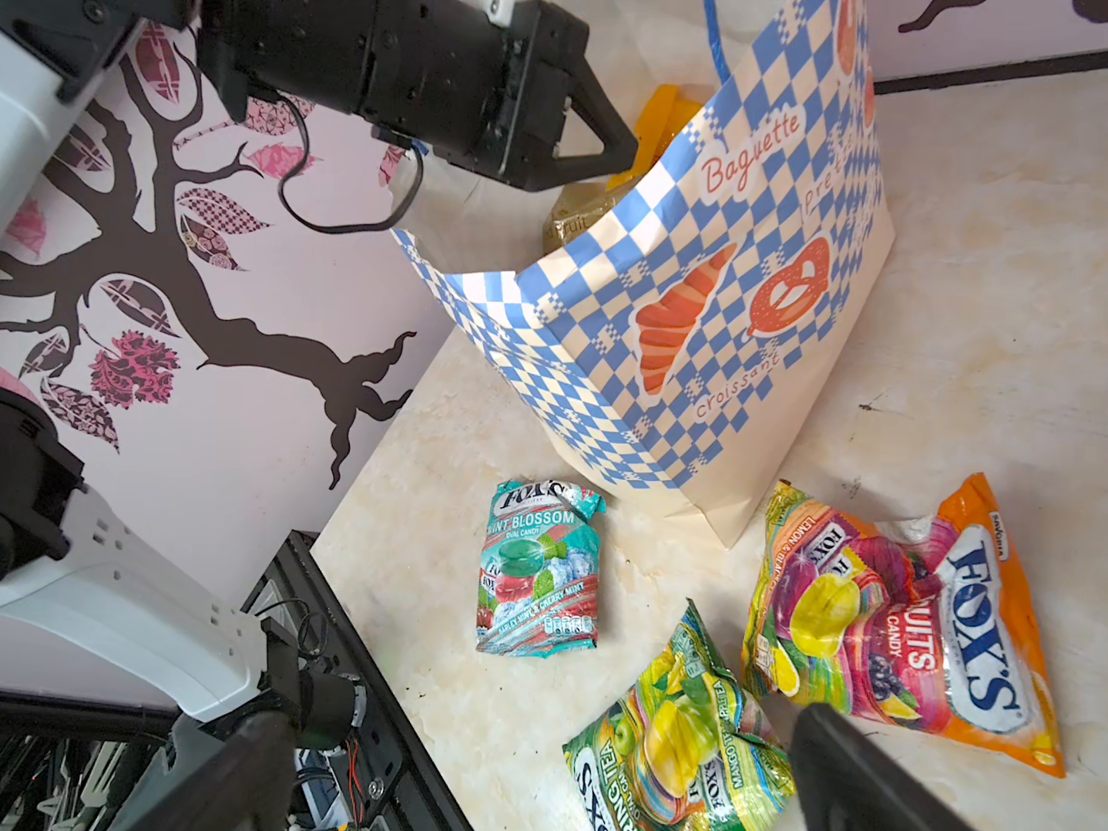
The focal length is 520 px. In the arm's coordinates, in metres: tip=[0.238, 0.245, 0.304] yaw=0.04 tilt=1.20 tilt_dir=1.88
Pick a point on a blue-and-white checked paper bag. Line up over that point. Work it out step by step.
Blue-and-white checked paper bag: pixel (687, 445)
Where the gripper would land: (827, 813)
Offset right in the image ≈ 0.000 m
Offset up in the image ≈ 0.157 m
Image right, in the arm's axes = (cos(yaw), sin(yaw)) = (cos(0.04), sin(0.04)) = (0.999, 0.040)
Image up, in the arm's axes = (-sin(yaw), cos(yaw)) = (-0.040, 0.999)
Move = offset right × image right + offset up × image up = 0.000 × (0.999, 0.040) + 0.157 × (-0.040, 0.999) = (-0.006, 0.157) m
Goal = tip + move = (0.238, 0.245) + (-0.006, 0.157) = (0.232, 0.402) m
Length of the move = √((-0.006)² + 0.157²) = 0.157 m
Already lined up (within 0.02 m)? 0.157 ≥ 0.02, so no
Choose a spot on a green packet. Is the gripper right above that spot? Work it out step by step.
Green packet: pixel (677, 765)
Where the gripper would land: (827, 813)
Offset right in the image ≈ -0.066 m
Offset up in the image ≈ 0.023 m
Image right, in the arm's axes = (cos(yaw), sin(yaw)) = (cos(0.04), sin(0.04)) = (0.999, 0.040)
Image up, in the arm's axes = (-sin(yaw), cos(yaw)) = (-0.040, 0.999)
Move = offset right × image right + offset up × image up = -0.066 × (0.999, 0.040) + 0.023 × (-0.040, 0.999) = (-0.067, 0.020) m
Goal = tip + move = (0.238, 0.245) + (-0.067, 0.020) = (0.171, 0.265) m
Length of the move = √((-0.067)² + 0.020²) = 0.070 m
Lined up (within 0.02 m)? 0.070 ≥ 0.02, so no
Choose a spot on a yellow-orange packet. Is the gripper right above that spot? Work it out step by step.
Yellow-orange packet: pixel (893, 627)
Where the gripper would land: (827, 813)
Offset right in the image ≈ 0.064 m
Offset up in the image ≈ 0.070 m
Image right, in the arm's axes = (cos(yaw), sin(yaw)) = (cos(0.04), sin(0.04)) = (0.999, 0.040)
Image up, in the arm's axes = (-sin(yaw), cos(yaw)) = (-0.040, 0.999)
Move = offset right × image right + offset up × image up = 0.064 × (0.999, 0.040) + 0.070 × (-0.040, 0.999) = (0.061, 0.072) m
Goal = tip + move = (0.238, 0.245) + (0.061, 0.072) = (0.299, 0.317) m
Length of the move = √(0.061² + 0.072²) = 0.094 m
Lined up (within 0.02 m)? 0.094 ≥ 0.02, so no
